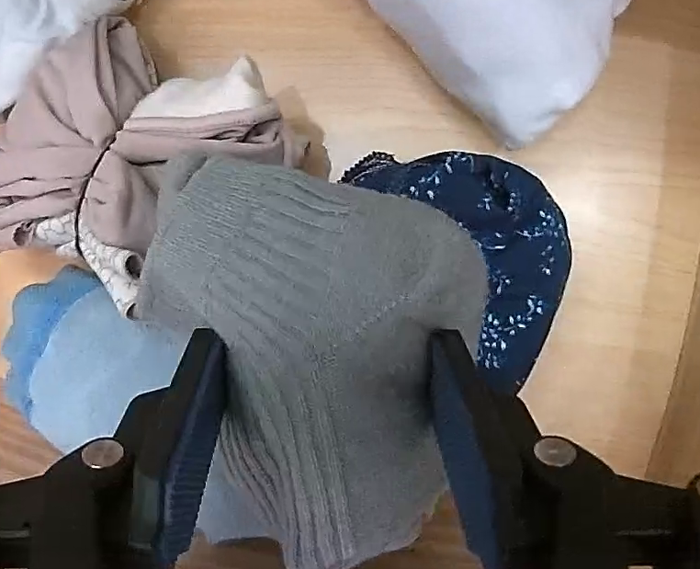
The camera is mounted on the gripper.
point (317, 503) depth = 111 millimetres
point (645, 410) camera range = 185 millimetres
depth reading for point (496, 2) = 123 millimetres
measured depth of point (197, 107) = 142 millimetres
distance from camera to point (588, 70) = 134 millimetres
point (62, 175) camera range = 143 millimetres
